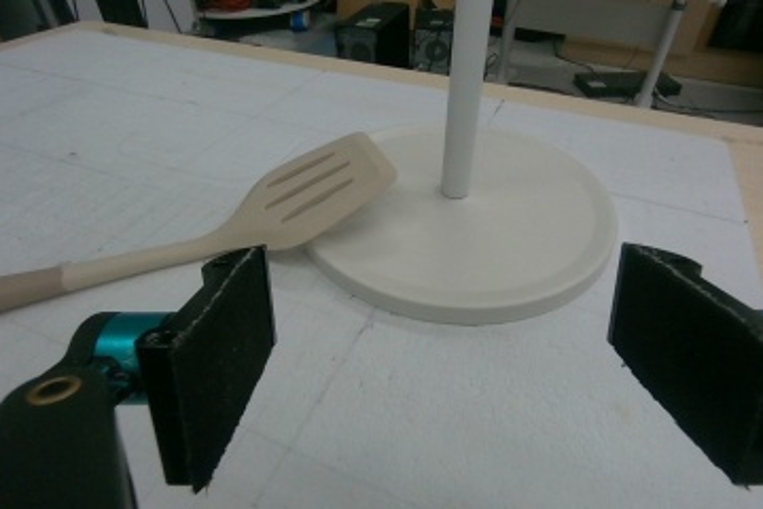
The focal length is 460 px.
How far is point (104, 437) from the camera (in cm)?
4.9
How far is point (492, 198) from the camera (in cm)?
30.3
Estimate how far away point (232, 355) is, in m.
0.081
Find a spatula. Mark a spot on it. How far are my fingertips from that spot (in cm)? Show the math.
Where the fingertips would meet: pixel (430, 281), depth ≈ 11.2 cm
Spatula: pixel (323, 185), depth ≈ 27.4 cm
Forward = object depth - fingertip depth = 27.4 - 11.2 = 16.2 cm
Right of the fingertips ≈ -5.1 cm
Down from the fingertips ≈ -4.7 cm
Distance = √(forward² + right² + down²) = √(16.2² + (-5.1)² + (-4.7)²) = 17.6 cm
